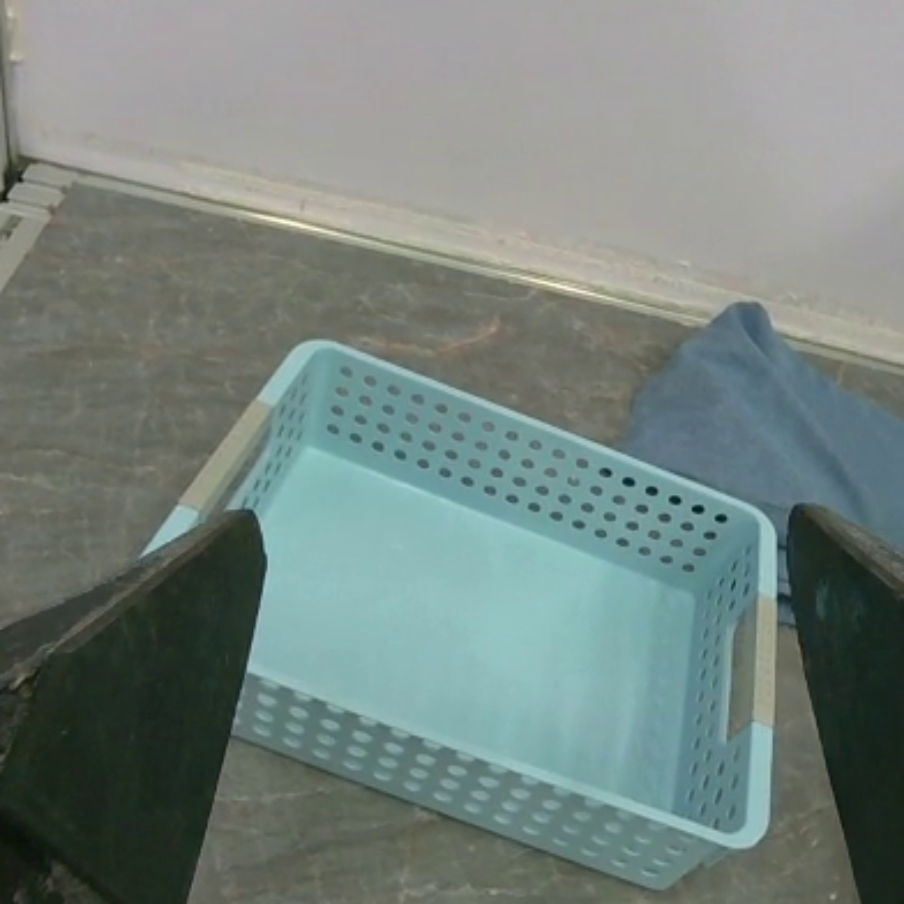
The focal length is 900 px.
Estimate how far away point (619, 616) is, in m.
0.544
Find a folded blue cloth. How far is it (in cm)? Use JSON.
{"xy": [835, 460], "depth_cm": 66.6}
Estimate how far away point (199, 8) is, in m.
0.655
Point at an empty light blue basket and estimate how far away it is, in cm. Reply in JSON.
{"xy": [522, 609], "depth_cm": 52.5}
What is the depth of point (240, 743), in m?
0.421
